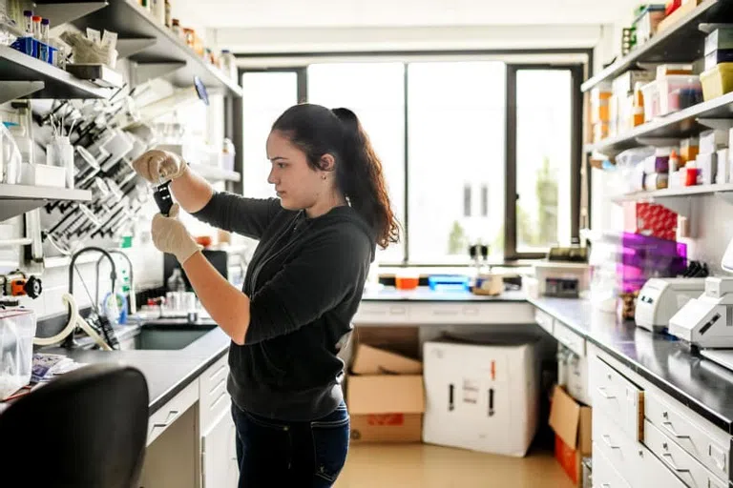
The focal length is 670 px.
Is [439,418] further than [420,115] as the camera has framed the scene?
No

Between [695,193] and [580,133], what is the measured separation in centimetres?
217

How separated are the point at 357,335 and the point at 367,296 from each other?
1.49 feet

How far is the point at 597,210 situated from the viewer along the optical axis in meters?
4.23

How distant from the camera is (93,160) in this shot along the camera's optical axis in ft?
8.01

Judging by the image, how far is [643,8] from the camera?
9.66 ft

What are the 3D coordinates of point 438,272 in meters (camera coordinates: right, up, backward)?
(0.49, -0.19, -4.54)

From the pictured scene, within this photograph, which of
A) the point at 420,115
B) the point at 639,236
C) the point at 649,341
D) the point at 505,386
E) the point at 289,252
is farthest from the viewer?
the point at 420,115

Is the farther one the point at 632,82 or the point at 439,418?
the point at 439,418

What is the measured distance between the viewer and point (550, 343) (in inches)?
171

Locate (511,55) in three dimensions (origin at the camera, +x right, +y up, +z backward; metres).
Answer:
(0.96, 1.25, -4.45)

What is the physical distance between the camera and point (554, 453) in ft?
12.4

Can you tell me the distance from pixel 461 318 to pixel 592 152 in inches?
58.6

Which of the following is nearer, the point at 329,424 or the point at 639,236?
the point at 329,424

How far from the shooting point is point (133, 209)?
2.97 meters

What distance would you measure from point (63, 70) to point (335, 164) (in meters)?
0.84

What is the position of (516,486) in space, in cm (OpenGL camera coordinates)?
(74, -119, -330)

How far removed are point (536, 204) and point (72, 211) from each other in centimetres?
310

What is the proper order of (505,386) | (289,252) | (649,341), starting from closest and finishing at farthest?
(289,252) < (649,341) < (505,386)

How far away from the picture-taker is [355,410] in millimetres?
3820

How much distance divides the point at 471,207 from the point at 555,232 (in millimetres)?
605

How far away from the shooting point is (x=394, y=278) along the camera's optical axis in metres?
4.37

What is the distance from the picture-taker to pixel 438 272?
14.9 ft
